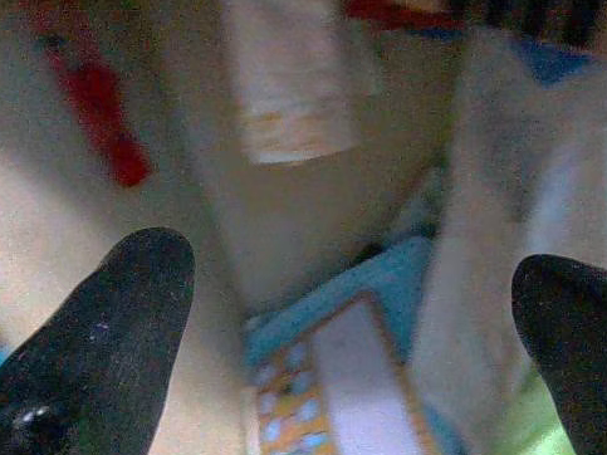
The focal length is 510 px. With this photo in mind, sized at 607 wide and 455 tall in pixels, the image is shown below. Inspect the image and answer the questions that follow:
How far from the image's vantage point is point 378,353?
600mm

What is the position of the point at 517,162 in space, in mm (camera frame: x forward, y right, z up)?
(394, 168, 51)

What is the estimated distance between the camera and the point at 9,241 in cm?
29.7

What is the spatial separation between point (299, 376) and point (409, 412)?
161 millimetres

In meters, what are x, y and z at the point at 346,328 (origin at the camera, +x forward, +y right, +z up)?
(0.651, 0.055, -0.130)

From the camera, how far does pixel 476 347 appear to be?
48.0 cm

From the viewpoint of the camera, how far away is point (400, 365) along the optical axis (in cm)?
57.3

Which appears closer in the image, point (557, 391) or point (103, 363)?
point (103, 363)

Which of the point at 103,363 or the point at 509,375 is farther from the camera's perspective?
the point at 509,375

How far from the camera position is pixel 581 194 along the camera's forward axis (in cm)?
27.2

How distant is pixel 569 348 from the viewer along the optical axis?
8.1 centimetres

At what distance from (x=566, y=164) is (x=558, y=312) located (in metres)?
0.232

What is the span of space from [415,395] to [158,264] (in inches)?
19.97

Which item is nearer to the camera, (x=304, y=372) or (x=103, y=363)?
(x=103, y=363)

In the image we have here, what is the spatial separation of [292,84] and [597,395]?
338 mm

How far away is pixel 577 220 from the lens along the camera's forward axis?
0.278 metres

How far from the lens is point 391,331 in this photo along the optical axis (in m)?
0.609

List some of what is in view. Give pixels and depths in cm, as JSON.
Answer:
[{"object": "board", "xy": [333, 434], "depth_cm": 56.6}, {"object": "beige inner wall", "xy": [71, 218], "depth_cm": 35.4}]
